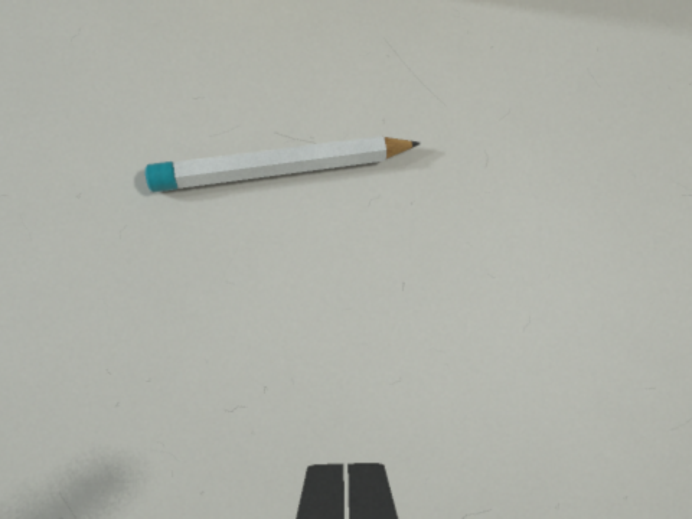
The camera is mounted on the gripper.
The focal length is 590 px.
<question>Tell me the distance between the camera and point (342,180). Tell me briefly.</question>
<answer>About 23.7 cm.</answer>
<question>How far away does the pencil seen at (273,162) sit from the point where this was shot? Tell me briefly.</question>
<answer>22.5 cm from the camera.</answer>
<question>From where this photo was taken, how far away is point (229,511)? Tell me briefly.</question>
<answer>Somewhere near 20.7 cm.</answer>
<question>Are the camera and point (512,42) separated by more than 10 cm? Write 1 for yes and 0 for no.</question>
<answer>1</answer>
